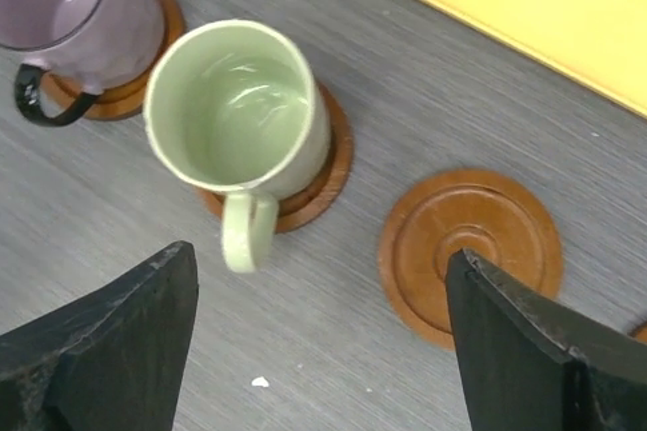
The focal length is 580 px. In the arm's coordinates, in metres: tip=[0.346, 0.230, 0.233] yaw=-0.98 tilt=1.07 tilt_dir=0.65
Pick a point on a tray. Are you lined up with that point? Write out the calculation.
Tray: pixel (627, 8)
Where the gripper would land, going straight down: (363, 283)
Offset right in the picture ≈ 0.170 m
Offset up in the picture ≈ 0.169 m
Picture right, in the arm's axes = (cos(yaw), sin(yaw)) = (cos(-0.98), sin(-0.98)) = (0.557, -0.830)
Picture up, in the arm's axes = (-sin(yaw), cos(yaw)) = (0.830, 0.557)
Move = offset right × picture right + offset up × picture up = 0.170 × (0.557, -0.830) + 0.169 × (0.830, 0.557) = (0.235, -0.047) m
Target = tip + move = (0.346, 0.230) + (0.235, -0.047) = (0.581, 0.183) m
Length of the move = √(0.235² + (-0.047)²) = 0.240 m
Lined up (within 0.02 m)? 0.240 ≥ 0.02, so no
